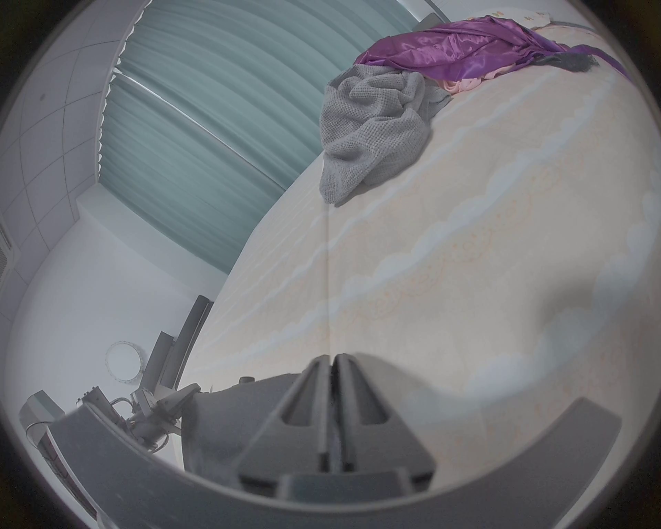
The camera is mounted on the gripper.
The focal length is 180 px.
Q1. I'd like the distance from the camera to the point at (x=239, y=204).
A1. I'd say 160 centimetres.

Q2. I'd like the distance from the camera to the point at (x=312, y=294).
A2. I'd say 16 centimetres.

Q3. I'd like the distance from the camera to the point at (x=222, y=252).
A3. I'd say 206 centimetres.

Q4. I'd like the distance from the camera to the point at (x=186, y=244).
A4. I'd say 197 centimetres.

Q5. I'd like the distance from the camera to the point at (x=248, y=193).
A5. I'd say 151 centimetres.

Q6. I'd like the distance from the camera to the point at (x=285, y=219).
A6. I'd say 49 centimetres.

